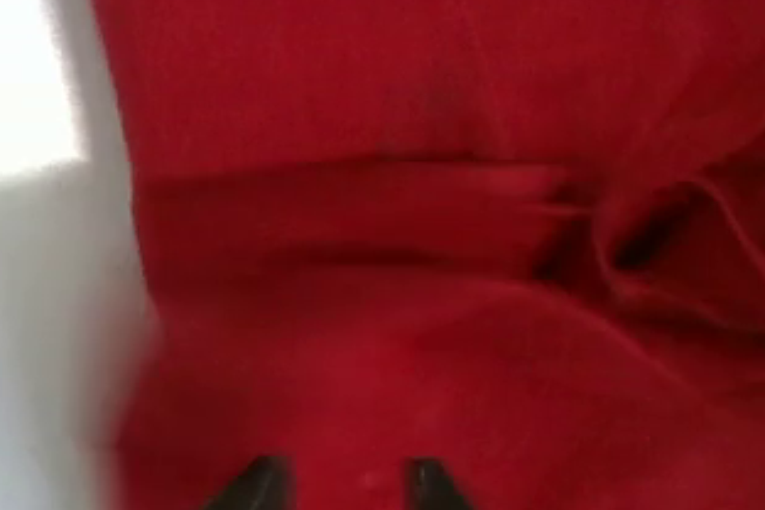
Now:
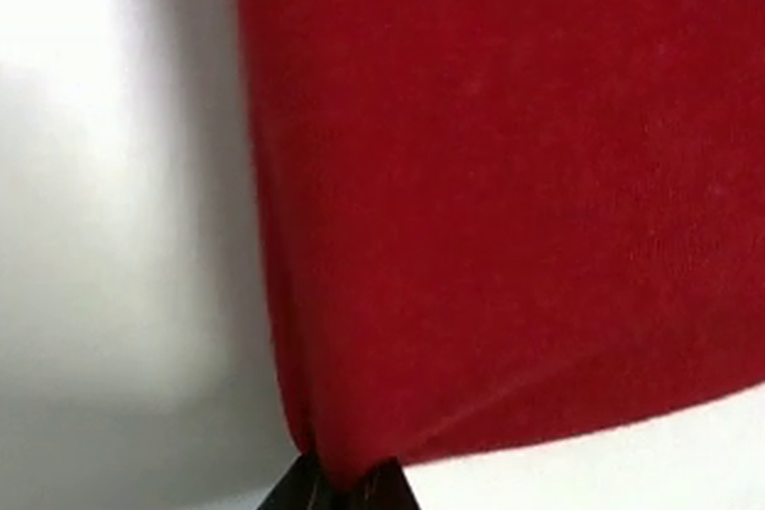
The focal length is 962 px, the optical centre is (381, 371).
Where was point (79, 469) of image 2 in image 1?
out of view
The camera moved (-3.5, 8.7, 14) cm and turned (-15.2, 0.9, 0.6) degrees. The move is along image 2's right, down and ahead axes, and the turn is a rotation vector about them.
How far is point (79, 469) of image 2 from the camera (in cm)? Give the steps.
In image 1: out of view, so can't triangulate
Depth ≈ 13.2 cm
